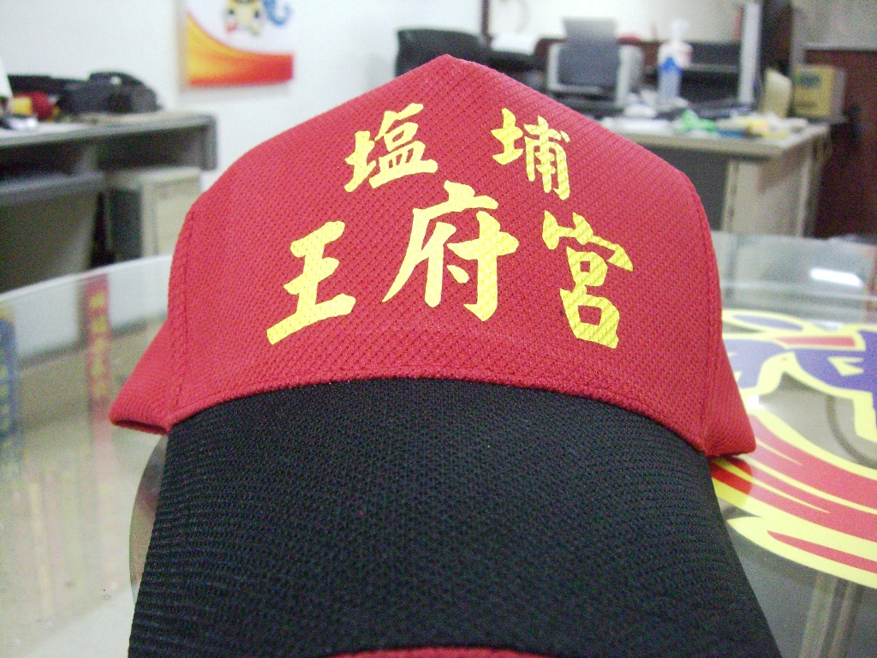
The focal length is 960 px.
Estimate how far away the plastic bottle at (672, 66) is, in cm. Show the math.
Endpoints: (673, 20), (673, 100)
Actual size ≈ 27.8 cm
Size in pixels = 100 − 20 = 80 px
Depth = focal length × actual size ÷ size in pixels = 960 × 27.8 ÷ 80 = 333.6 cm
